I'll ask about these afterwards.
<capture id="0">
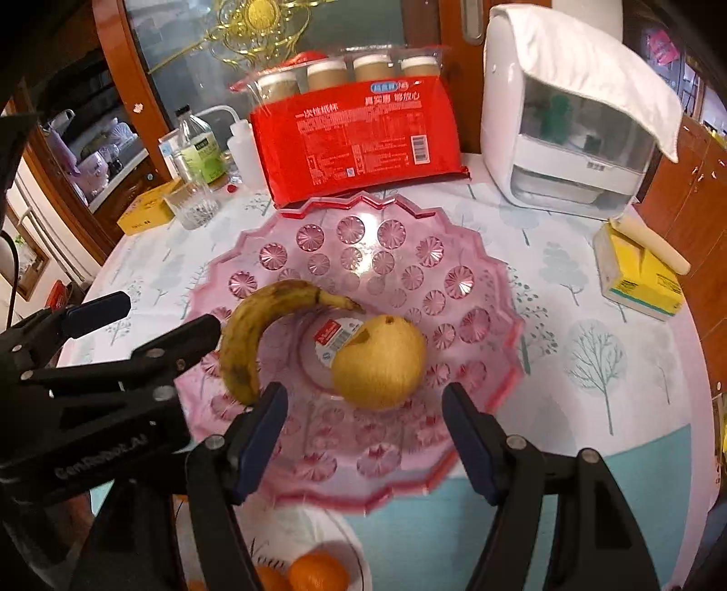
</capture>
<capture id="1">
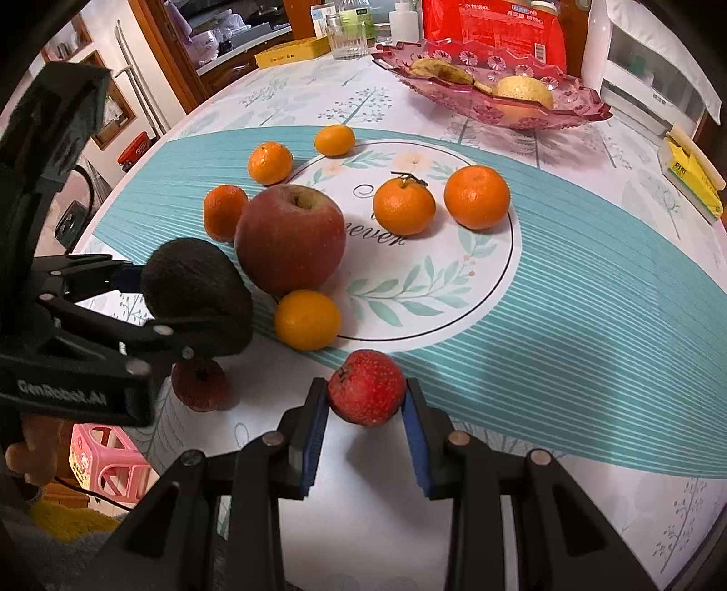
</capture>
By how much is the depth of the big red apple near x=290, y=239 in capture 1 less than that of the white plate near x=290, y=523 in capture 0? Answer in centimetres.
4.4 cm.
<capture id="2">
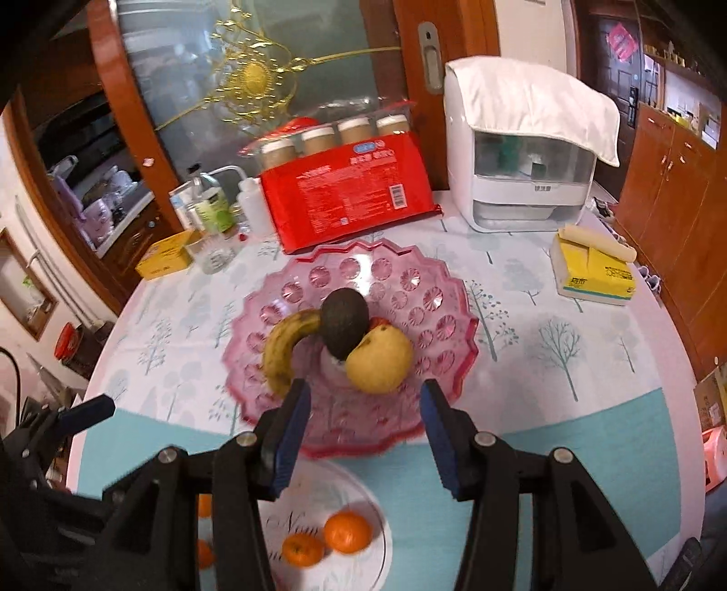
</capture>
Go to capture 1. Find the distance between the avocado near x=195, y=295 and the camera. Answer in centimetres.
~11.3 cm.
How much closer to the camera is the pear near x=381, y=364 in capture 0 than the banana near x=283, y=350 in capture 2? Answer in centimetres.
11.8 cm.
